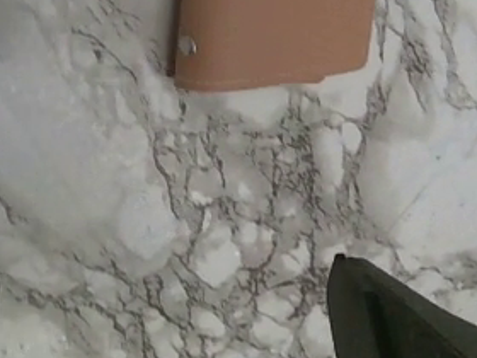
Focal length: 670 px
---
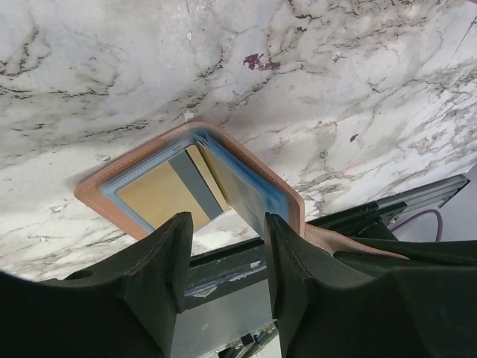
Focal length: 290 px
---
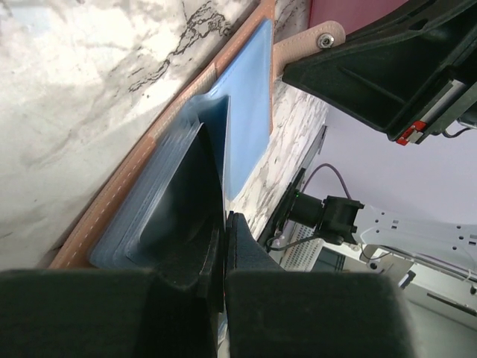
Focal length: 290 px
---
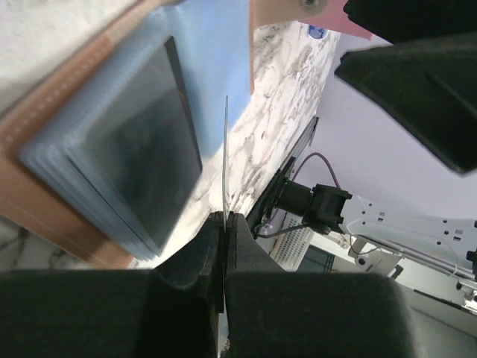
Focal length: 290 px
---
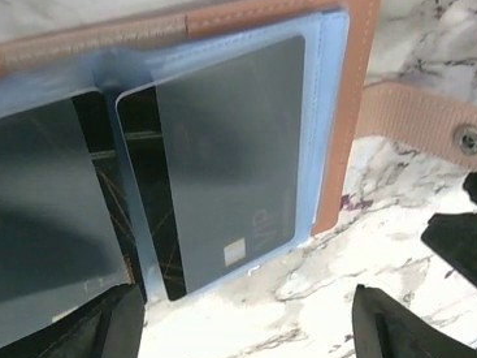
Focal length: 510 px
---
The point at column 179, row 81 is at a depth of 13.0 cm.
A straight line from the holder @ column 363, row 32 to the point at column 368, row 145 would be 5.6 cm long.
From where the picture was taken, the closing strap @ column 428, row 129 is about 17.5 cm away.
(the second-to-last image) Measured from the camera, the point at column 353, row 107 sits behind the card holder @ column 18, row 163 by 66.2 cm.
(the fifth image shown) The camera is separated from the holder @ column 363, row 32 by 15.4 cm.
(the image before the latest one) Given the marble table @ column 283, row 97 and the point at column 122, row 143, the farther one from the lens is the marble table @ column 283, row 97.
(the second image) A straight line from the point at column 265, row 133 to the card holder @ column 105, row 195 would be 11.4 cm long.
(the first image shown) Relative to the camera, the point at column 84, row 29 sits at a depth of 21.3 cm.
